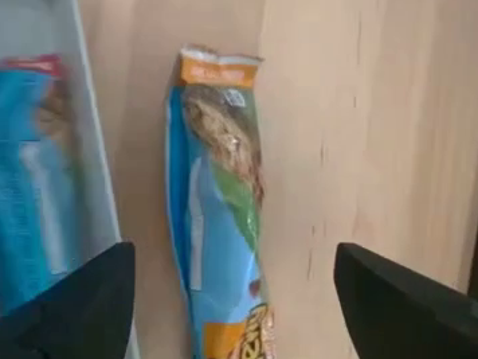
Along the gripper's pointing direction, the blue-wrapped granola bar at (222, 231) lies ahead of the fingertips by 0.028 meters.
